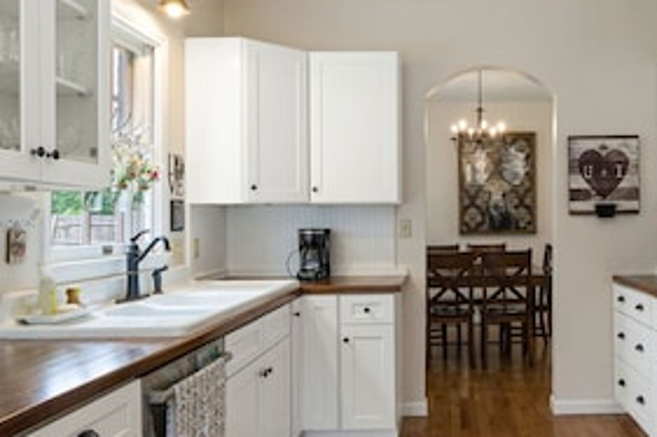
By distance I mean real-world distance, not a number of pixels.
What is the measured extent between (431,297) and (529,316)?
2.90 ft

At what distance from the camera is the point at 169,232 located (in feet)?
11.1

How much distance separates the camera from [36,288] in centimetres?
236

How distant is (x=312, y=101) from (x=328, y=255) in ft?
3.08

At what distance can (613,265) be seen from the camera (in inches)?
141

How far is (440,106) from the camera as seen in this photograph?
6.97m

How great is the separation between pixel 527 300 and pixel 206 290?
288 centimetres

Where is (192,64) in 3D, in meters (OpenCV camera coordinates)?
(-0.71, -0.87, 3.57)

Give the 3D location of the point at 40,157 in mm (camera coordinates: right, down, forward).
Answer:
(-763, -169, 1858)

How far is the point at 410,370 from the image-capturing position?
148 inches

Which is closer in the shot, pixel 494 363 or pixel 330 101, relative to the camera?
pixel 330 101

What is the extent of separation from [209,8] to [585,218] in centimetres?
269

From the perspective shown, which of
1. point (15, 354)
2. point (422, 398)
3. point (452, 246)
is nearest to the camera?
point (15, 354)

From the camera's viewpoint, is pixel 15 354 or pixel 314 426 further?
pixel 314 426

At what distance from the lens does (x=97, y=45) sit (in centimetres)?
218

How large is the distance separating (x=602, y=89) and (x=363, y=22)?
160 centimetres

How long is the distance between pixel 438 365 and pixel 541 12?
2989 millimetres

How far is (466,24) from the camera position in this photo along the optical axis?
12.3 feet

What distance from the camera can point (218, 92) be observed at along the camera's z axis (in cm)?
354

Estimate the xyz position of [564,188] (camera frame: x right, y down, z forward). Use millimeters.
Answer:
(1532, -195, 3619)

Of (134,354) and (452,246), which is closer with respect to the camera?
(134,354)

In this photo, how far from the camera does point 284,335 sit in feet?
10.1

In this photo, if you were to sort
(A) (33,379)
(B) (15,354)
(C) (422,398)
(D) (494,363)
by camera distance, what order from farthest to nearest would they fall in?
(D) (494,363) > (C) (422,398) > (B) (15,354) > (A) (33,379)
